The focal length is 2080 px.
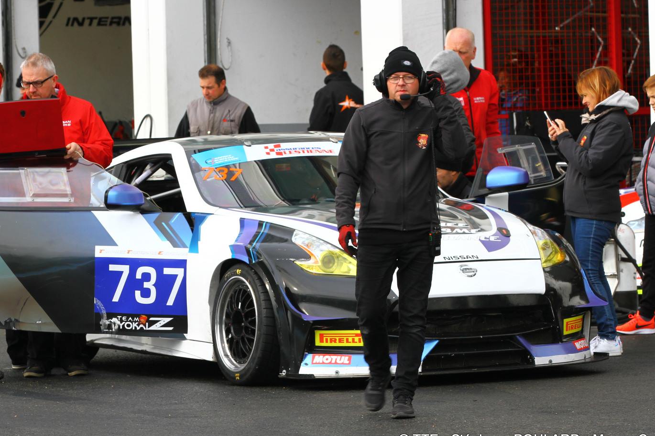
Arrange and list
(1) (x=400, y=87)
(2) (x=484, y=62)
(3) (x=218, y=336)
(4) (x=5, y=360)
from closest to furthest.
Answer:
(1) (x=400, y=87)
(3) (x=218, y=336)
(4) (x=5, y=360)
(2) (x=484, y=62)

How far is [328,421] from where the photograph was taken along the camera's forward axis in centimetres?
920

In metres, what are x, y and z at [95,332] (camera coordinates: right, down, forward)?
(-1.32, 0.65, 11.86)

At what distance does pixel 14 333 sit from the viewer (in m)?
12.8

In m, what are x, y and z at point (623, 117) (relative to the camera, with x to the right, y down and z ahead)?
(1.73, -0.59, 12.20)

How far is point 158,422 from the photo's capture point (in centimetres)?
938

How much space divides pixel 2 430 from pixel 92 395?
5.60ft

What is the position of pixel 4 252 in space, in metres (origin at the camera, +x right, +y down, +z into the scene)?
(-1.86, 0.20, 11.98)

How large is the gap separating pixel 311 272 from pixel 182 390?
1.06 metres

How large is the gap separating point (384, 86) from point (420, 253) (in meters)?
0.79

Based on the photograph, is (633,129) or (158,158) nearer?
(158,158)

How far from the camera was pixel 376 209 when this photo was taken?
30.8 ft

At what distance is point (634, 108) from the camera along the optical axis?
12.3m

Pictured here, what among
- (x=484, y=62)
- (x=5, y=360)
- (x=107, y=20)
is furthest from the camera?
(x=107, y=20)

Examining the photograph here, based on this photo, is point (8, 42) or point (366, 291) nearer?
point (366, 291)

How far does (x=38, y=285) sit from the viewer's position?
11907mm

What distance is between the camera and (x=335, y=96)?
1800 centimetres

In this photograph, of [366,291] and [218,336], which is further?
[218,336]

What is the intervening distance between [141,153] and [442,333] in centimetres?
332

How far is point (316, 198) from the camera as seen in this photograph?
1211 cm

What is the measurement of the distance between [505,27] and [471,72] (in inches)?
239

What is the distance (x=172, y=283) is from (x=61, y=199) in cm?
109

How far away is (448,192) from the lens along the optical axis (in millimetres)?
14364
